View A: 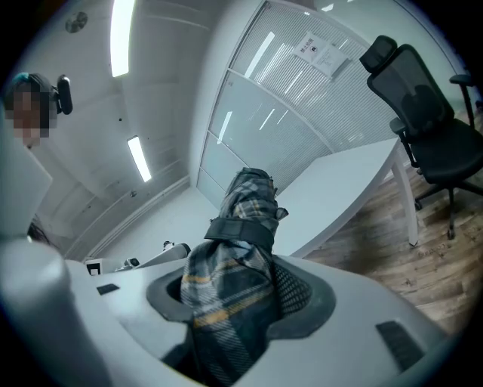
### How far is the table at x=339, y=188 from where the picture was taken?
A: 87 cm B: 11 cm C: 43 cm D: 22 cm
C

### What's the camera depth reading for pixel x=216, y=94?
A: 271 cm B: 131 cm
B

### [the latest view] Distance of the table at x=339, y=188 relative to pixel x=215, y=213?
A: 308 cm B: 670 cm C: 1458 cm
A

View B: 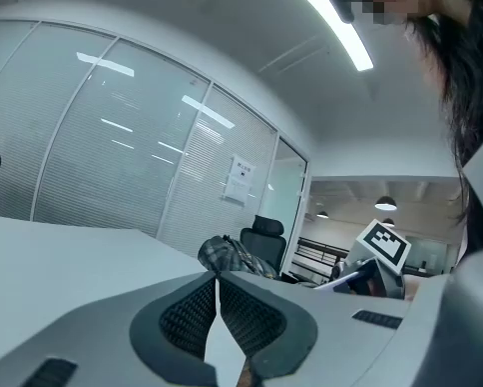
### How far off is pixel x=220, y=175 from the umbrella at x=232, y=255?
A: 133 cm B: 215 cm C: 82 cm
A

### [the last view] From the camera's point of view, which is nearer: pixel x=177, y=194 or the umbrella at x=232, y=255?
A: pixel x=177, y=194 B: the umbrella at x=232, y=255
B

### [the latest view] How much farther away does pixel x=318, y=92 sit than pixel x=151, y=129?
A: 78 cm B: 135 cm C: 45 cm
B

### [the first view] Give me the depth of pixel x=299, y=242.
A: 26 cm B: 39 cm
B

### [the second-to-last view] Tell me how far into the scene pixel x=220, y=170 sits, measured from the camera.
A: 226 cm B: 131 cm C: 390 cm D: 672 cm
A

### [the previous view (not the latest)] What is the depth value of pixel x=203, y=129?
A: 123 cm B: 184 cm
B

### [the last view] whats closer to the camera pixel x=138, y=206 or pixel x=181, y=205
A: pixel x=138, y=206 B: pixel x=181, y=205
A

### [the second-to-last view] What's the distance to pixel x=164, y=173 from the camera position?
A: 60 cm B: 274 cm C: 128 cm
B

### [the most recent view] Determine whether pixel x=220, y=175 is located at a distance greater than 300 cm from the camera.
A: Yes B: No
B

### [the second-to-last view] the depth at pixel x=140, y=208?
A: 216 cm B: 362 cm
A

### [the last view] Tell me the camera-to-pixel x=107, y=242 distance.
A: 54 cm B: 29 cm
A

